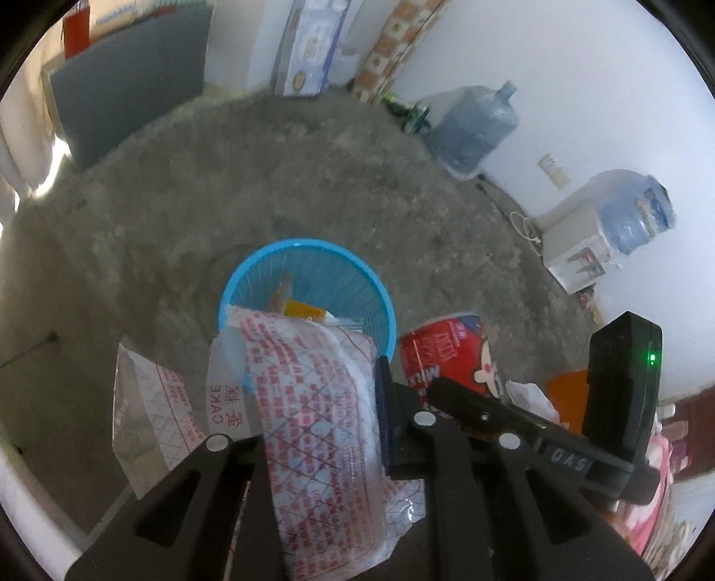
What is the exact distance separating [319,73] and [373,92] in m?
0.272

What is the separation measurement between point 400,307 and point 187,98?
996mm

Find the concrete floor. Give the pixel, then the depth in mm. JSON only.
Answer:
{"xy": [268, 179], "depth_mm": 666}

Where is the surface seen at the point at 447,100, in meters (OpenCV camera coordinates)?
(0.384, -0.856, 0.897)

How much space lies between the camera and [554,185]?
943 millimetres

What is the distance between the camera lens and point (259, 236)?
0.604m

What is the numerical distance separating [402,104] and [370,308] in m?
1.020

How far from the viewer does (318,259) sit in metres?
0.440

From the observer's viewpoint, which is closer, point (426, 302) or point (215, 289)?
point (215, 289)

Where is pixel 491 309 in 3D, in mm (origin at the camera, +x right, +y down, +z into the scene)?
(431, 28, 808)

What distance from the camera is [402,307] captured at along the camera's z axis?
2.265ft

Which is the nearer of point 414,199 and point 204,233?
point 204,233

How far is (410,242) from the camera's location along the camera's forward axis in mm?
780

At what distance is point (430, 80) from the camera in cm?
85.1

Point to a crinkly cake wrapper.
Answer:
(322, 402)

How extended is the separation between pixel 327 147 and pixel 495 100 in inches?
25.86

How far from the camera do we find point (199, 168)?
59.1cm

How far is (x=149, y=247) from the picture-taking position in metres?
0.481

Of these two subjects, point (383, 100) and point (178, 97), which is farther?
point (383, 100)
